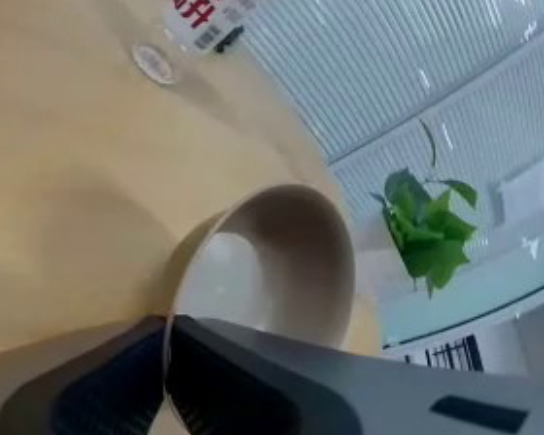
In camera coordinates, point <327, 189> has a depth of 657 millimetres.
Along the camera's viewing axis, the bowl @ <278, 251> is 168 millimetres out.
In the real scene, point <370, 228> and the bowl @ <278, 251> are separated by 283 millimetres, point to point.
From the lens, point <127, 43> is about 241 millimetres away.
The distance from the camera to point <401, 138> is 1004 millimetres.
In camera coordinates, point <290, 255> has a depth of 170 millimetres.
